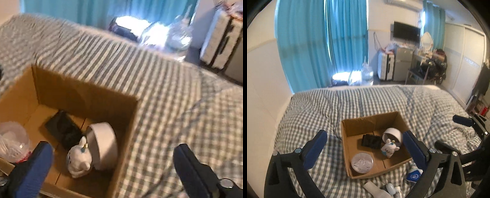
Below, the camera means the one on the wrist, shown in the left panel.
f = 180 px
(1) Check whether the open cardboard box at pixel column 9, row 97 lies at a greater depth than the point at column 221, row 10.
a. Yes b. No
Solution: b.
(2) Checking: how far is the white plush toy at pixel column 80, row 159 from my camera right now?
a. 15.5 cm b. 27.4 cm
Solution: b.
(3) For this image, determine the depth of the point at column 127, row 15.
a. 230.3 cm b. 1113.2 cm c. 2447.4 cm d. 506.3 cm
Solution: a.
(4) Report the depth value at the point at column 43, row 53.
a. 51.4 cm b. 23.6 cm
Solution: a.
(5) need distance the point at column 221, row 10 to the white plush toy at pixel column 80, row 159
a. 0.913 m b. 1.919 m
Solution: b.
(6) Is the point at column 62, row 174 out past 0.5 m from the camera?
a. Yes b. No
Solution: b.
